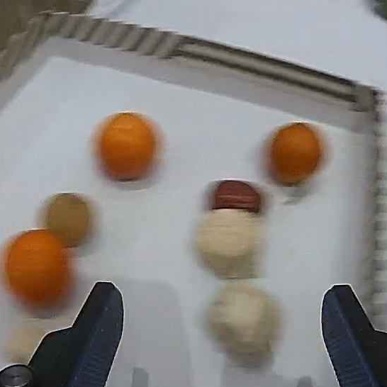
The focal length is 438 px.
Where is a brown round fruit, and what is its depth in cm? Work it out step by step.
Pixel: (68, 219)
Edge pixels: (48, 199), (92, 235)
Span in pixels = √((92 - 48)² + (235 - 199)²) = 57 px
Physical span ≈ 2.5 cm
Distance from the camera = focal length · physical span / span in pixels = 438 · 2.5 / 57 = 19.2 cm
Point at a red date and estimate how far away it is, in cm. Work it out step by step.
Pixel: (236, 196)
Edge pixels: (211, 193), (262, 198)
Span in pixels = √((262 - 211)² + (198 - 193)²) = 51 px
Physical span ≈ 2.4 cm
Distance from the camera = focal length · physical span / span in pixels = 438 · 2.4 / 51 = 20.6 cm
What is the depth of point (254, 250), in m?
0.186
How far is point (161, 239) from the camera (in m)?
0.203
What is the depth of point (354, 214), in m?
0.225
